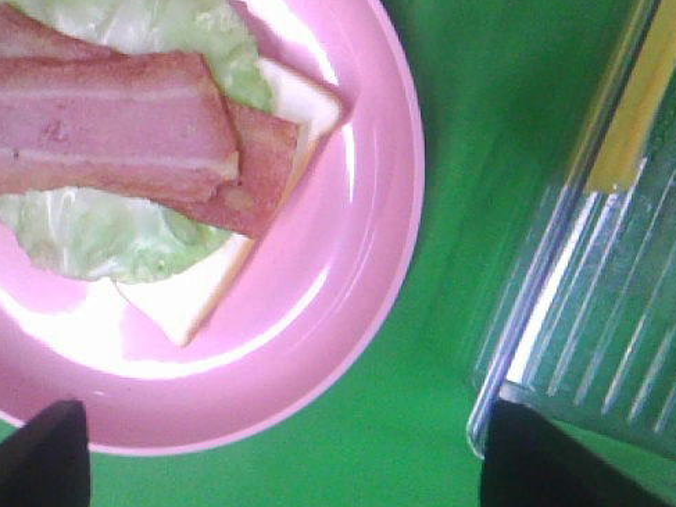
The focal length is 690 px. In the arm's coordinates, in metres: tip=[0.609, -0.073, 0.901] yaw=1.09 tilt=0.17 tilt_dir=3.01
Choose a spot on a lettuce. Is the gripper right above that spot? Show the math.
Lettuce: pixel (81, 234)
Where the gripper would land: (300, 276)
Offset right in the picture ≈ -0.078 m
Offset up in the picture ≈ 0.017 m
Picture right, in the arm's axes = (cos(yaw), sin(yaw)) = (cos(1.09), sin(1.09)) = (0.462, 0.887)
Picture up, in the arm's axes = (-sin(yaw), cos(yaw)) = (-0.887, 0.462)
Move = offset right · picture right + offset up · picture up = -0.078 · (0.462, 0.887) + 0.017 · (-0.887, 0.462) = (-0.051, -0.061) m
Goal = tip + move = (0.609, -0.073) + (-0.051, -0.061) = (0.558, -0.134) m
Length of the move = √((-0.051)² + (-0.061)²) = 0.080 m
Lined up (within 0.02 m)? 0.080 ≥ 0.02, so no
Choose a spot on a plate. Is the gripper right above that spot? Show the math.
Plate: pixel (22, 338)
Where the gripper would land: (300, 276)
Offset right in the picture ≈ -0.109 m
Offset up in the picture ≈ -0.027 m
Picture right, in the arm's axes = (cos(yaw), sin(yaw)) = (cos(1.09), sin(1.09)) = (0.462, 0.887)
Picture up, in the arm's axes = (-sin(yaw), cos(yaw)) = (-0.887, 0.462)
Move = offset right · picture right + offset up · picture up = -0.109 · (0.462, 0.887) + (-0.027) · (-0.887, 0.462) = (-0.026, -0.109) m
Goal = tip + move = (0.609, -0.073) + (-0.026, -0.109) = (0.583, -0.182) m
Length of the move = √((-0.026)² + (-0.109)²) = 0.112 m
Lined up (within 0.02 m)? 0.112 ≥ 0.02, so no
